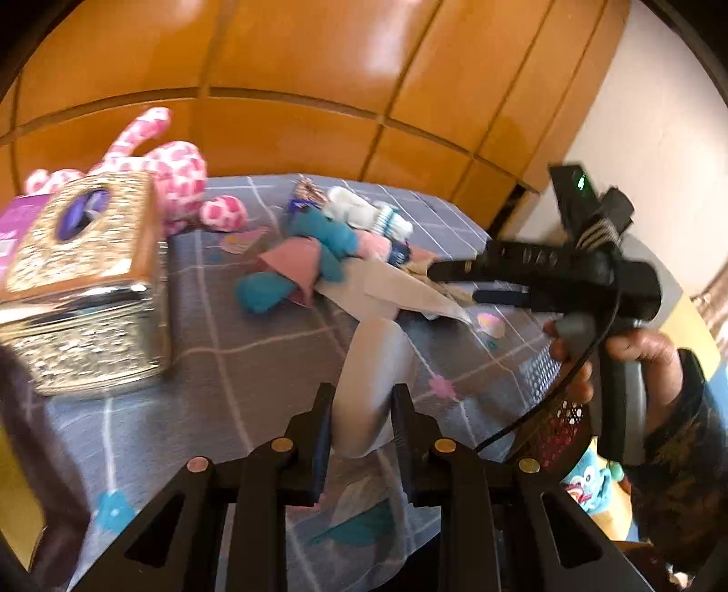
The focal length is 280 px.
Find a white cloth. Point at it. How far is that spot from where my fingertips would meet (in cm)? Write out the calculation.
Where the fingertips would meet: pixel (361, 390), depth ~ 13.1 cm
White cloth: pixel (378, 364), depth ~ 11.6 cm
Ahead = object depth - fingertip depth = 11.6 - 13.1 = -1.5 cm
Right of the fingertips ~ 0.7 cm
Down from the fingertips ~ -1.5 cm
Distance = sqrt(ahead**2 + right**2 + down**2) = sqrt((-1.5)**2 + 0.7**2 + (-1.5)**2) = 2.2 cm
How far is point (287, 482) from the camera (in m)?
0.06
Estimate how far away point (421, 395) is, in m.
0.25
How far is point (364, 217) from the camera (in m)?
0.34
